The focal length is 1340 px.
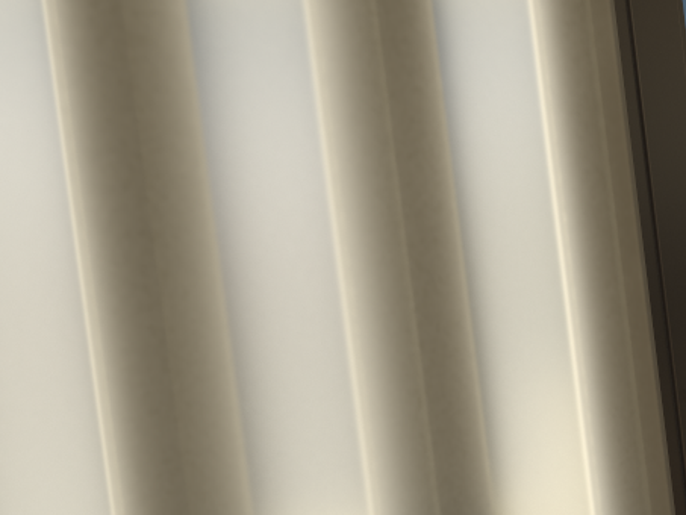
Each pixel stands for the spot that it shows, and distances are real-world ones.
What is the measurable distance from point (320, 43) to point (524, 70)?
0.50 meters

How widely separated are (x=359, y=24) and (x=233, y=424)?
34.1 inches

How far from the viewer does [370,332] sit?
2.74m

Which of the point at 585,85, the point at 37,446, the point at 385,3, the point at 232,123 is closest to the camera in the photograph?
the point at 37,446

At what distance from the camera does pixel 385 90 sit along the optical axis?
283 centimetres

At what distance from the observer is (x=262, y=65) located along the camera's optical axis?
270 centimetres

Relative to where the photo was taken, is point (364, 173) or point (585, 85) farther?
point (585, 85)

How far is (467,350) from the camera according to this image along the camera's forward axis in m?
2.85

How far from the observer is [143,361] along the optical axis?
2.52 meters

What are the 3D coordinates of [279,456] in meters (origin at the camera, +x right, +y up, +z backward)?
(-0.12, -0.39, -2.62)

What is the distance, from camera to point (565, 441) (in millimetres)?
2941

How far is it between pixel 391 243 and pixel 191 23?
589 millimetres

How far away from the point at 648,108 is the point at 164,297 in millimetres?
1322

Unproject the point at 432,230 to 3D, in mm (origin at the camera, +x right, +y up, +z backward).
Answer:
(189, 55, -2839)

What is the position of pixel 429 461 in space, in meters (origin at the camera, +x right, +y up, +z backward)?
(0.18, -0.42, -2.77)

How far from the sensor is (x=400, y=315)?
9.13 feet

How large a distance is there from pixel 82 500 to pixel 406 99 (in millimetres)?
1065

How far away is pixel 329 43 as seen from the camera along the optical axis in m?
2.78

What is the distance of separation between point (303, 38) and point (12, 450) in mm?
997

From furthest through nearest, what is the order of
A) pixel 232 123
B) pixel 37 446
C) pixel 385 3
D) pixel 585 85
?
1. pixel 585 85
2. pixel 385 3
3. pixel 232 123
4. pixel 37 446

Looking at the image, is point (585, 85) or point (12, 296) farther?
point (585, 85)

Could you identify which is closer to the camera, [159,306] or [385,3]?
[159,306]

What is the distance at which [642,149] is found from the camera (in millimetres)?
3155
